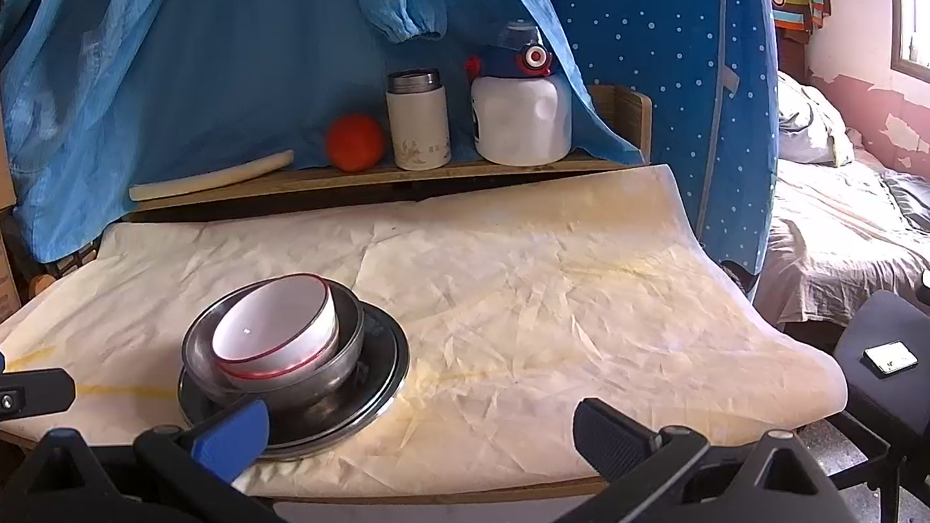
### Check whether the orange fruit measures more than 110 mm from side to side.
no

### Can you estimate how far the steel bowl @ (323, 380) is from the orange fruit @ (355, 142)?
335 mm

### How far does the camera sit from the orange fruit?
534 mm

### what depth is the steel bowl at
286 mm

